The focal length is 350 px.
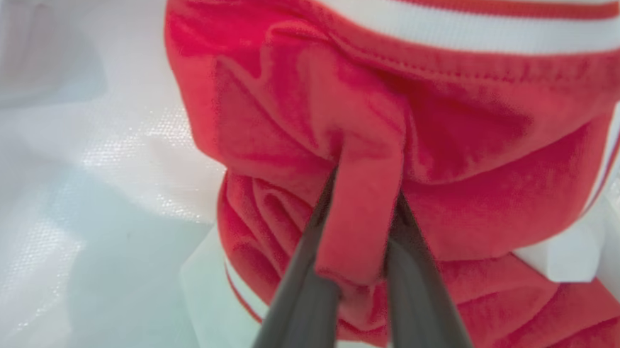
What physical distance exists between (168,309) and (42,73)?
0.098 m

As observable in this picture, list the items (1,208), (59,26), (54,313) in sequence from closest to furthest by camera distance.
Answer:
(59,26), (1,208), (54,313)

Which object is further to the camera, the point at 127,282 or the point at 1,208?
the point at 127,282

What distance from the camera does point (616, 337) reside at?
112mm

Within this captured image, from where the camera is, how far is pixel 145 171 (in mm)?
144

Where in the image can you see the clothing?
[466, 144]

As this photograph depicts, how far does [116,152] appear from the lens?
0.452 feet

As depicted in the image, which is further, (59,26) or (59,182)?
(59,182)

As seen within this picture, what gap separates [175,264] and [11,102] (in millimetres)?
80

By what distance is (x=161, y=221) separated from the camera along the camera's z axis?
5.86 inches

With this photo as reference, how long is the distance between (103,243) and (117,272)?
1.3 centimetres

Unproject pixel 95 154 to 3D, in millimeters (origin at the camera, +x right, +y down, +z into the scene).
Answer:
(-77, -7, 134)

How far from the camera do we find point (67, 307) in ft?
0.471

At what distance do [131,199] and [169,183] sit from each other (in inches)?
0.59

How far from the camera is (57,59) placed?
0.101 metres

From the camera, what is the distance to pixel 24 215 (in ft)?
0.418

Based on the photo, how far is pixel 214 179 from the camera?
150 millimetres

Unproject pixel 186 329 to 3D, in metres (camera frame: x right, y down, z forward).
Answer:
(-0.049, 0.064, 0.150)
